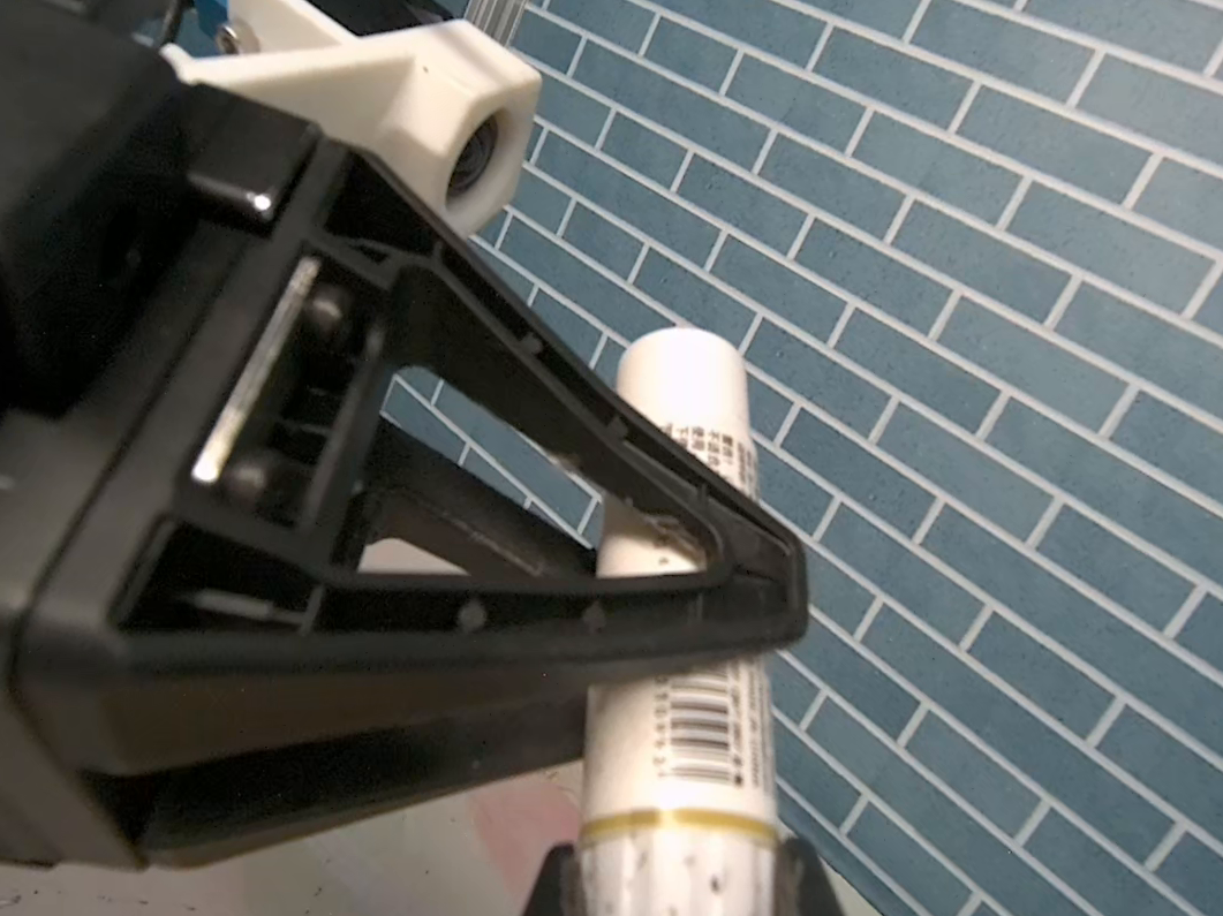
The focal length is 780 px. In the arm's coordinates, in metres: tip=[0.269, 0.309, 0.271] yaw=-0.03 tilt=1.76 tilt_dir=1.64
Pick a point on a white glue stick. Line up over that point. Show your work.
White glue stick: at (678, 754)
Spot straight below the gripper: (661, 885)
Offset right in the picture ≈ -0.006 m, after correcting for the viewing angle (in raw pixels, the point is right of the landing spot)
Offset up in the picture ≈ 0.002 m
Picture right, in the arm's axes = (cos(yaw), sin(yaw)) = (cos(-0.03), sin(-0.03)) = (1.000, -0.030)
Picture up, in the arm's axes = (-sin(yaw), cos(yaw)) = (0.030, 1.000)
Move = offset right · picture right + offset up · picture up = -0.006 · (1.000, -0.030) + 0.002 · (0.030, 1.000) = (-0.006, 0.002) m
New position = tip + move = (0.269, 0.309) + (-0.006, 0.002) = (0.263, 0.311) m
Distance to move = √((-0.006)² + 0.002²) = 0.006 m
Lined up already (within 0.02 m)? 0.006 < 0.02, so yes
